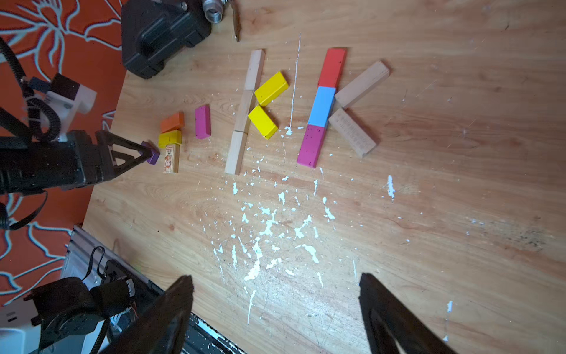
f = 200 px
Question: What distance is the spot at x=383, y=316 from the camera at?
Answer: approx. 76 millimeters

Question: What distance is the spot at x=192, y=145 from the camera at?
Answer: approx. 437 millimeters

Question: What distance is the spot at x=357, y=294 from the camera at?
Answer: approx. 270 millimeters

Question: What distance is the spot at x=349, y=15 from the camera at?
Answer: approx. 332 millimeters

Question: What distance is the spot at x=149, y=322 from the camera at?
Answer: approx. 66 millimeters

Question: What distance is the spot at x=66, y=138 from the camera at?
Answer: approx. 278 millimeters

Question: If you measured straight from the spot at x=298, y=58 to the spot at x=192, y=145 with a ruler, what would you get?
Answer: approx. 274 millimeters

